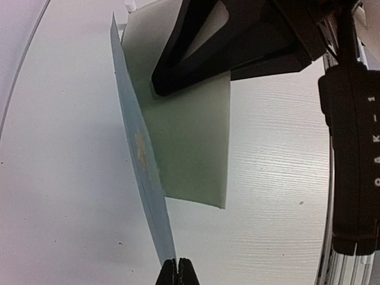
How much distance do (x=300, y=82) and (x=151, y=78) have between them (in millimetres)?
381

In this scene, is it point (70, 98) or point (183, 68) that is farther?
point (70, 98)

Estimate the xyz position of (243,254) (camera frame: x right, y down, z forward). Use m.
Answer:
(0.091, 0.188, 0.359)

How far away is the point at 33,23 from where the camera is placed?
0.51 metres

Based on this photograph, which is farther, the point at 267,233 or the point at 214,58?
the point at 267,233

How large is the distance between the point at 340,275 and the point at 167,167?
0.42 metres

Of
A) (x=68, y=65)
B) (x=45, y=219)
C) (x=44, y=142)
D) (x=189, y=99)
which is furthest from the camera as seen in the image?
(x=68, y=65)

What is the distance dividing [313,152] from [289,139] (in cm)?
5.3

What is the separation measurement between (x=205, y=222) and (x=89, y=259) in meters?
0.23

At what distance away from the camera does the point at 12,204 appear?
398mm

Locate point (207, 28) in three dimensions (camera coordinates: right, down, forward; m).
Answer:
(0.010, -0.060, 0.115)

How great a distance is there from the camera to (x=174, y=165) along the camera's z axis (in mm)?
115

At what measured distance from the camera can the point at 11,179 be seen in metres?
0.41

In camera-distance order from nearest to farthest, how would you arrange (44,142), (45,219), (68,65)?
(45,219), (44,142), (68,65)

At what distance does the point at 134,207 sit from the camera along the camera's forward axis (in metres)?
0.39

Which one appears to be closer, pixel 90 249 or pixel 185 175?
pixel 185 175

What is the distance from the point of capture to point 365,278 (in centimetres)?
31.6

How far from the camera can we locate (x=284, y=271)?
1.138 ft

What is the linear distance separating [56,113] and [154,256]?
34.4 cm

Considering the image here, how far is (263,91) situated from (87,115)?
1.111 ft

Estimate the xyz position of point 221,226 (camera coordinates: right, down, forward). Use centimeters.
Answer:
(5.4, 13.9, 37.1)

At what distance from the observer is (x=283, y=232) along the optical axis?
0.36 metres

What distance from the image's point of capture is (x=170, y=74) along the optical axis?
117 mm
